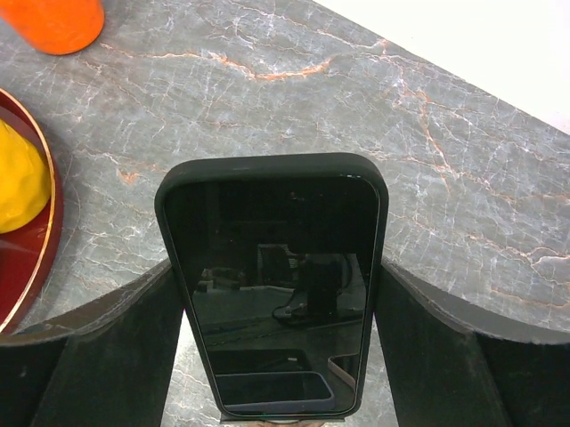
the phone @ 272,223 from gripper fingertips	40 millimeters
